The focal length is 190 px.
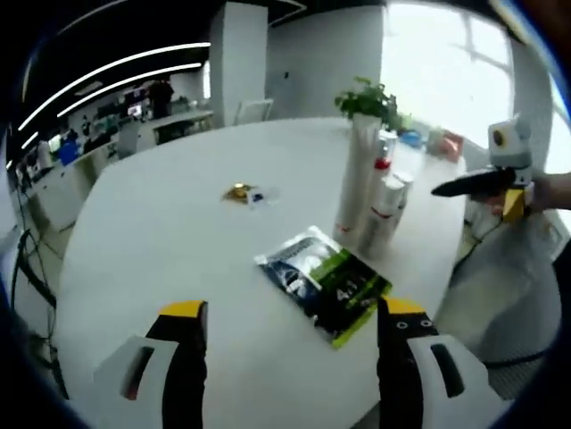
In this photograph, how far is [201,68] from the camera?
354.1 cm

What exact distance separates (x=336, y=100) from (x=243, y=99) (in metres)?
2.162

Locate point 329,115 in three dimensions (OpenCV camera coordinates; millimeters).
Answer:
(621, -1528, 2640)

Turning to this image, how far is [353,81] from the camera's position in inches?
82.37

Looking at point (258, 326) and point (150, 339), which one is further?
point (258, 326)

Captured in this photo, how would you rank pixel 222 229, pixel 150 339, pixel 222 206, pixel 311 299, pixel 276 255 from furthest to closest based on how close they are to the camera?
1. pixel 222 206
2. pixel 222 229
3. pixel 276 255
4. pixel 311 299
5. pixel 150 339

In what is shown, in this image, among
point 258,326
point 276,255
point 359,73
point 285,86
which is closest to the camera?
point 258,326

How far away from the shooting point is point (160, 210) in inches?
13.60

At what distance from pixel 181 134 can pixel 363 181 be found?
11.598 feet

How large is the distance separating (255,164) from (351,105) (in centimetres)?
70.0

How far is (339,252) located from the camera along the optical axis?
27.0cm

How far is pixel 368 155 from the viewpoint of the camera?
0.676 ft

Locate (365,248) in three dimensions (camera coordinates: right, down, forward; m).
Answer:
(0.109, 0.050, 0.256)

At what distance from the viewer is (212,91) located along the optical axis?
2.375m

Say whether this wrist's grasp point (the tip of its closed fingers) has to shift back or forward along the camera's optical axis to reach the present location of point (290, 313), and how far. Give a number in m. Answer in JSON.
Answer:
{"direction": "forward", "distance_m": 0.074}

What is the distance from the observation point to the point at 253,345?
0.164 m

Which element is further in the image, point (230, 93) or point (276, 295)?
point (230, 93)

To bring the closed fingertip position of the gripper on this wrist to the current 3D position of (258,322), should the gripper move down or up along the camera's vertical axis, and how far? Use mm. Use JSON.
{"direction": "down", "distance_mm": 71}

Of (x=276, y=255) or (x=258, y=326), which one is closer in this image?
(x=258, y=326)

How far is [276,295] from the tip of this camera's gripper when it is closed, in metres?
0.106

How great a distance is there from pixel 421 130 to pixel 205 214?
248.9cm

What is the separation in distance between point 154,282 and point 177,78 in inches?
213.51

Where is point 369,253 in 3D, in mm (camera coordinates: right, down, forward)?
(117, 58, 257)

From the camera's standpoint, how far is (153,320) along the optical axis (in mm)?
164

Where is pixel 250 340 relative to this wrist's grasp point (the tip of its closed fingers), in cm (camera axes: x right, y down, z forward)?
(-4.0, 8.6, 4.4)

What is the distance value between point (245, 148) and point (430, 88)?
2324 millimetres

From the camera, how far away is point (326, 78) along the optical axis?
92.65 inches
